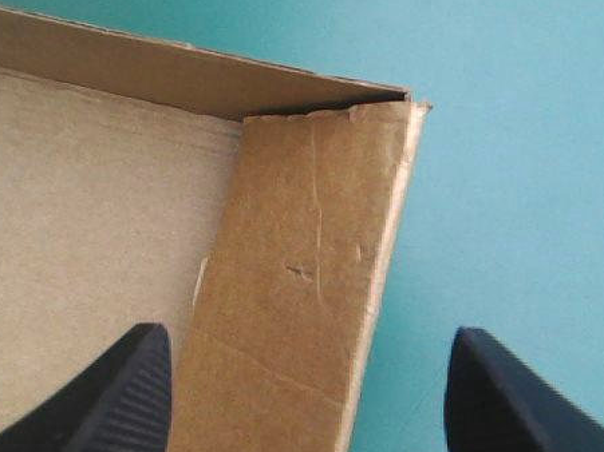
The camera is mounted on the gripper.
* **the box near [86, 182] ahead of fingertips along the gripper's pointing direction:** 18 cm.
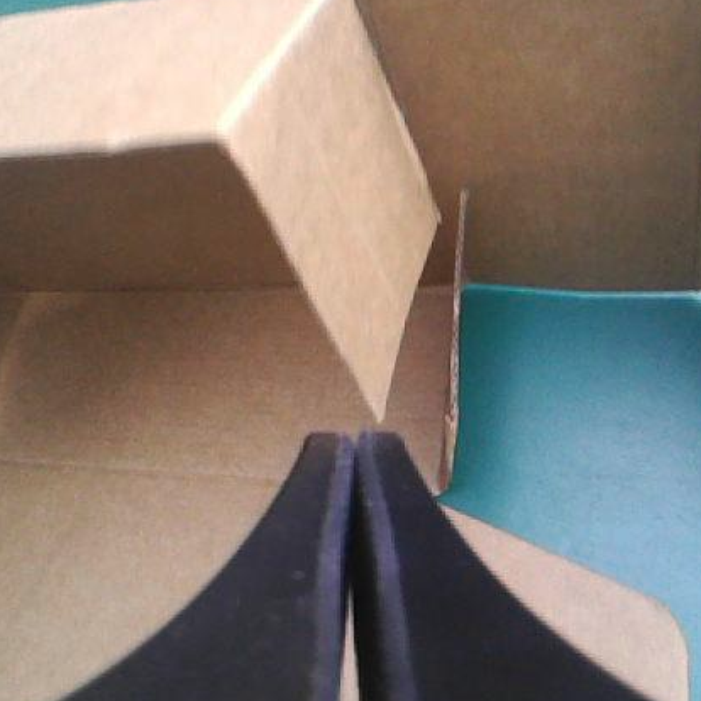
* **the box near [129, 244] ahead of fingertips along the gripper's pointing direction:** 28 cm.
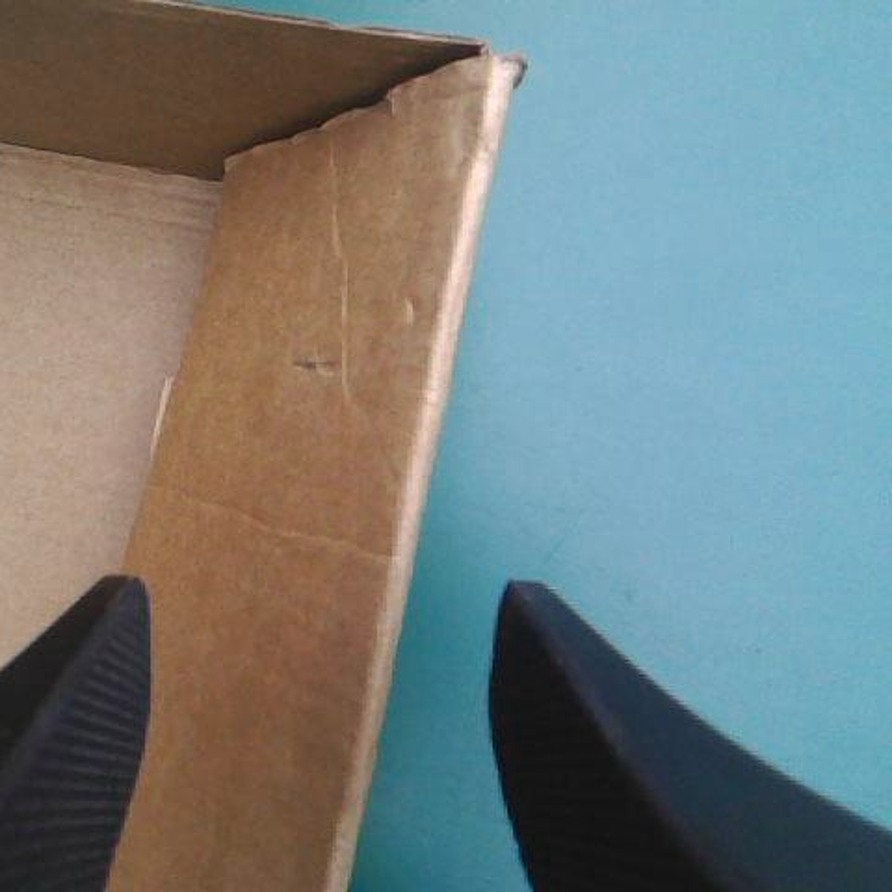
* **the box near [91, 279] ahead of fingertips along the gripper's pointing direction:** 16 cm.
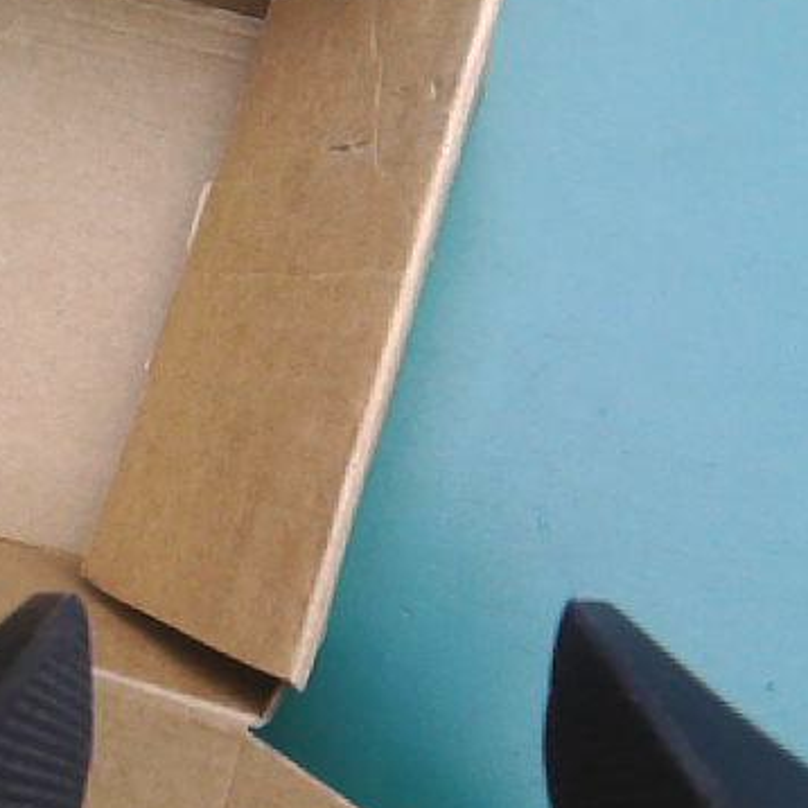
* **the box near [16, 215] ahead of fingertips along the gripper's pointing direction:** 24 cm.
